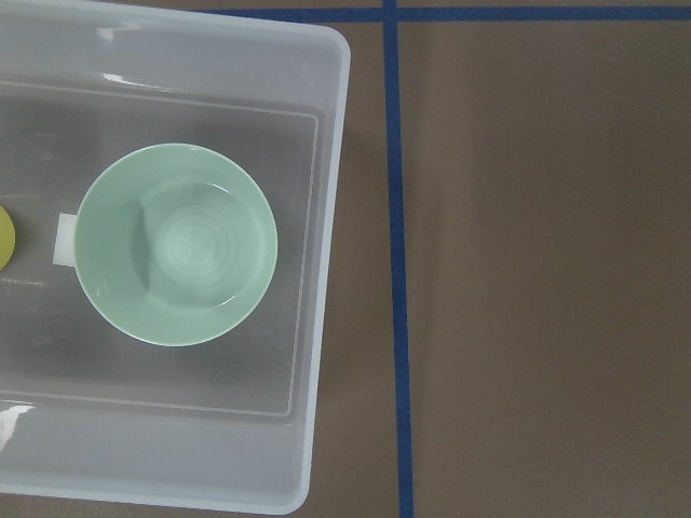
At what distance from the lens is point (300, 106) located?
343 mm

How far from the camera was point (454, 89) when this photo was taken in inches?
13.78

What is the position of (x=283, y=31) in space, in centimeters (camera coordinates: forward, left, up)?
(24.7, 3.1, 11.3)

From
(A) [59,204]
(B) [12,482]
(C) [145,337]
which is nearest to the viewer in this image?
(B) [12,482]

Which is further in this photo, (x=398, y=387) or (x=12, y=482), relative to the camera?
(x=398, y=387)

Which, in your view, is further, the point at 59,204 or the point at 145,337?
the point at 59,204

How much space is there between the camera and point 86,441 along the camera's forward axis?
30.4cm

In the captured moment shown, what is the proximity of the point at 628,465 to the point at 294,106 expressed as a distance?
1.136ft

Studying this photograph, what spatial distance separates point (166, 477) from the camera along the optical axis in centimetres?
27.1

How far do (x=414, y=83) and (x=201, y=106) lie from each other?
0.482 feet

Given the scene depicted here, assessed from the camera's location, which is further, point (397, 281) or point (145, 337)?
point (397, 281)

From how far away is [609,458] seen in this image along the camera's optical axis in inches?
14.02

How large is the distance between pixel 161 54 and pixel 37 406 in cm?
24.3

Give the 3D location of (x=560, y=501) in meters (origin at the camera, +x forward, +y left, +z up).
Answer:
(0.355, -0.152, -0.170)

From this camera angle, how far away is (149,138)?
341mm

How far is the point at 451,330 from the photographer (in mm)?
350

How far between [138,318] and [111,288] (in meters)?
0.026

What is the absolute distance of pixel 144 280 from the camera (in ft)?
1.119

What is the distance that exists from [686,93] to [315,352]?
0.325 m

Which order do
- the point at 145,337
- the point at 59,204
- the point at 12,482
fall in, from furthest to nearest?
the point at 59,204 > the point at 145,337 > the point at 12,482

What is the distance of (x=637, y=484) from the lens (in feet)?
1.172

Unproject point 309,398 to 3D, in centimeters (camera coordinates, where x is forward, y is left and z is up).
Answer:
(25.6, 1.9, -7.0)

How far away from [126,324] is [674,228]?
37.6 cm
